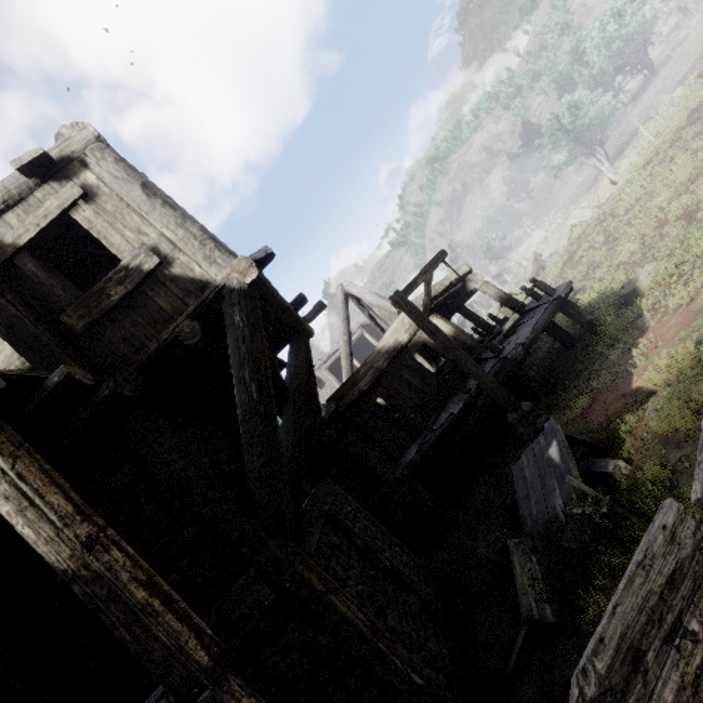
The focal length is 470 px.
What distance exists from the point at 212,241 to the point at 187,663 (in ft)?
14.6

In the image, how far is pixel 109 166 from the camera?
5.99 metres

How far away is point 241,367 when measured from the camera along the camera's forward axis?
564 centimetres

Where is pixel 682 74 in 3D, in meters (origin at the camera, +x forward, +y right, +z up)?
(53.65, 36.27, 30.07)

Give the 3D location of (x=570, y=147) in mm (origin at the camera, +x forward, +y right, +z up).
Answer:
(57770, 25986, 24021)

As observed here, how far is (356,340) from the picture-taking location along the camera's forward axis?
127 ft

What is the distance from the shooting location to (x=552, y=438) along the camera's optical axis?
7.60 meters

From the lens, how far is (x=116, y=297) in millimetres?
5799

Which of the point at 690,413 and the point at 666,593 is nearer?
the point at 666,593

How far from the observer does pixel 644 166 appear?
23180 millimetres

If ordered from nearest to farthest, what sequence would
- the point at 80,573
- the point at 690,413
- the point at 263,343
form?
the point at 80,573
the point at 263,343
the point at 690,413

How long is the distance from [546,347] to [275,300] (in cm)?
1486

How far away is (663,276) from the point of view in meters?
12.3

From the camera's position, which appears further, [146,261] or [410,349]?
[410,349]

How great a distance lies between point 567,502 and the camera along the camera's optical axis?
21.8ft

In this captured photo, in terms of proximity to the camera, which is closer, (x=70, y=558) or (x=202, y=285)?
(x=70, y=558)

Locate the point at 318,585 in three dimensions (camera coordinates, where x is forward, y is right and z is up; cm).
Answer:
(518, -37, -263)

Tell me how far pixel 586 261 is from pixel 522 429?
574 inches

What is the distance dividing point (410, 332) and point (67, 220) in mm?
11489

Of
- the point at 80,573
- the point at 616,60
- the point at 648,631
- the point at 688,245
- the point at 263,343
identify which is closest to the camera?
the point at 648,631

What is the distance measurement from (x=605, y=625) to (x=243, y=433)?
4.17 meters

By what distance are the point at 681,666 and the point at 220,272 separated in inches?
212

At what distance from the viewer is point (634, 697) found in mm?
2229
